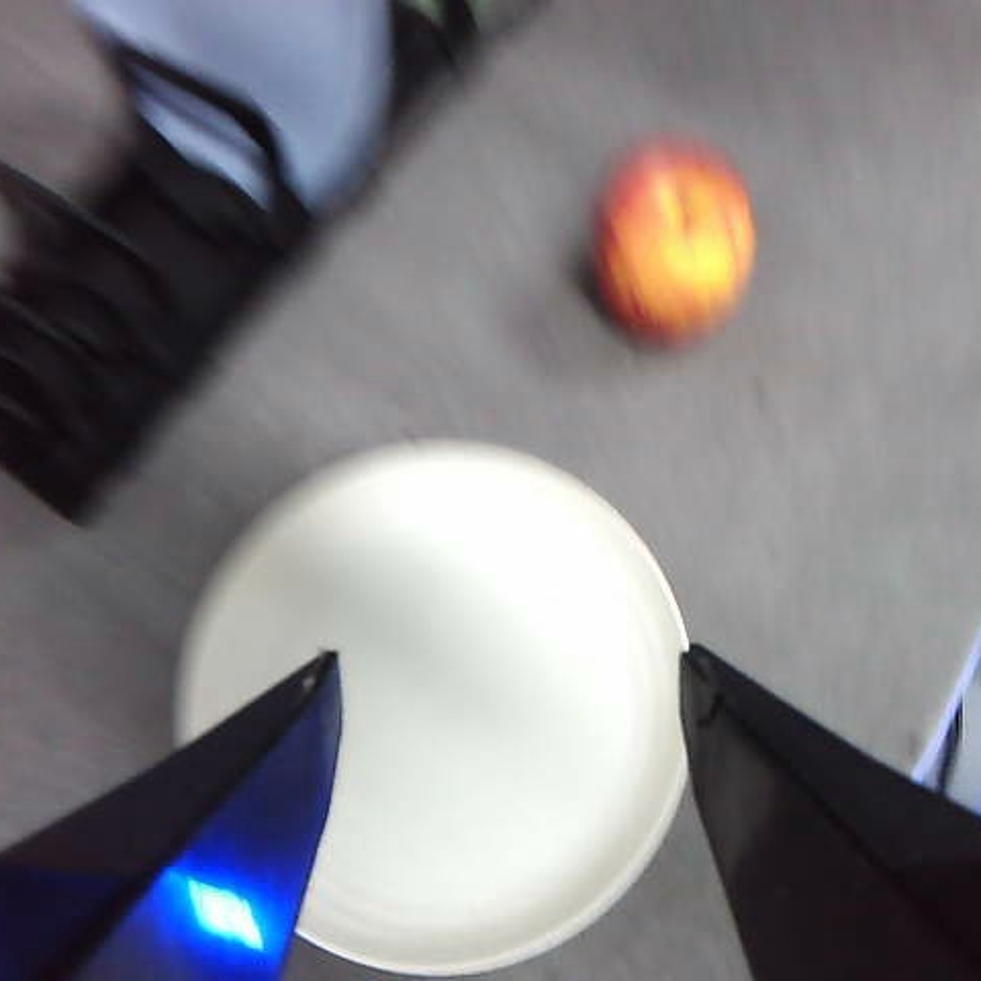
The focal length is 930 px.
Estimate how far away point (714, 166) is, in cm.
42.0
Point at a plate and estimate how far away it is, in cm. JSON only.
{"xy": [499, 618], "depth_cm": 40.2}
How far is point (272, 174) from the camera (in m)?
0.457
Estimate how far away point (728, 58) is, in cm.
53.0
